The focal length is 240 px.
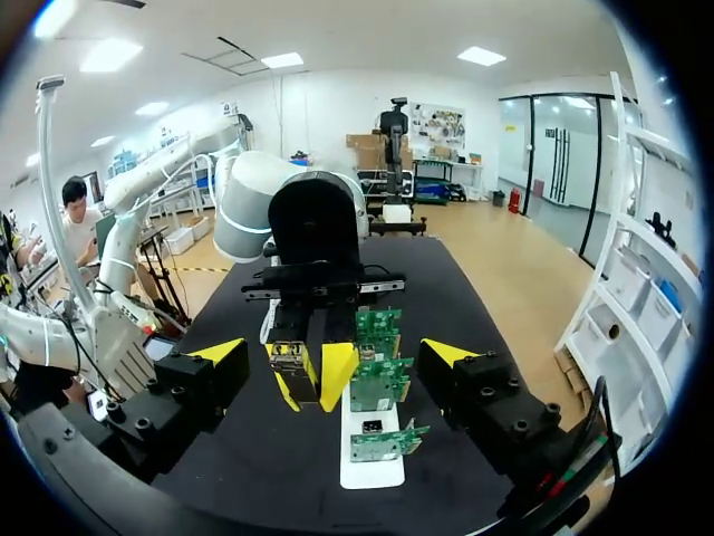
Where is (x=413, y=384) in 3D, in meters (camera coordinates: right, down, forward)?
(0.115, 0.200, 0.327)

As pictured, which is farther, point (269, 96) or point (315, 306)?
point (269, 96)

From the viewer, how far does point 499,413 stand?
45 millimetres

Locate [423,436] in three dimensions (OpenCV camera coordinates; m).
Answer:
(0.114, 0.246, 0.246)

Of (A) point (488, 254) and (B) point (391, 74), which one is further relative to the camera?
(B) point (391, 74)

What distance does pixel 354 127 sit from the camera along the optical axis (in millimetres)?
3823

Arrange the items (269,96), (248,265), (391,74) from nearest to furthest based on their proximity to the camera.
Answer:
(248,265) → (391,74) → (269,96)

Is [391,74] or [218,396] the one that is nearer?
[218,396]

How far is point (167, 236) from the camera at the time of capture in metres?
2.641

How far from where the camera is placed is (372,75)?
10.873 ft

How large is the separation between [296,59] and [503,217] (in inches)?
166.05

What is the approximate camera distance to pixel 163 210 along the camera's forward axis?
14.118 ft

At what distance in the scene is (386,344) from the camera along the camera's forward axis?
1.002ft

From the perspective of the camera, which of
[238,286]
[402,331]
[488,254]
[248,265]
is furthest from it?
[488,254]

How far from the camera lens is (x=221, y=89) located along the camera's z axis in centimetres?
335.1

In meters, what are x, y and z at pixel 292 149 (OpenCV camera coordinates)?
(-0.912, -2.072, 4.007)

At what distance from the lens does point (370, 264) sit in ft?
2.182

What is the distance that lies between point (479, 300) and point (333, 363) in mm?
498

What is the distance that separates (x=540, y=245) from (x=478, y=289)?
1.704 metres

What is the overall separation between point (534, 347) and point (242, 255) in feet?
5.619

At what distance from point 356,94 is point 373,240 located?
400.6cm

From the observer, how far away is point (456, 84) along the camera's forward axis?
324.2 centimetres

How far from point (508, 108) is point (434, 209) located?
117.77 inches
